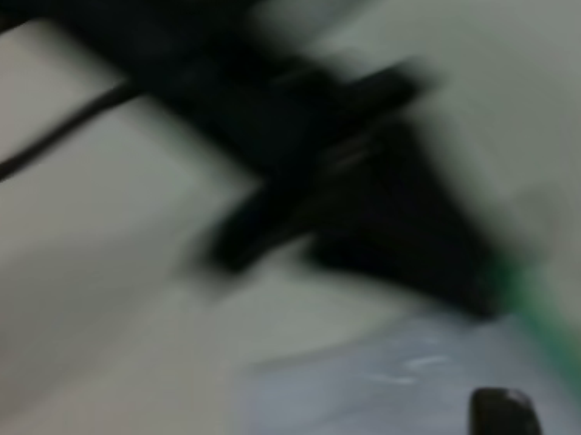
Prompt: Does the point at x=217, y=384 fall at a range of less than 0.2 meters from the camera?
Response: No

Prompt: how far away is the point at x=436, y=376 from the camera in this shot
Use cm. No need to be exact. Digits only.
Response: 43

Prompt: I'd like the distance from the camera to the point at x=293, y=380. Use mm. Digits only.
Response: 449

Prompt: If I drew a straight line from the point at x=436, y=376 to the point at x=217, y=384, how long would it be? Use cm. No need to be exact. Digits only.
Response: 11

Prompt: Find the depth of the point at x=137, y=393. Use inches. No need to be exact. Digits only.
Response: 19

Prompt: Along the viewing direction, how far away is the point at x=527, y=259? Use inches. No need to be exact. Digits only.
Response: 18

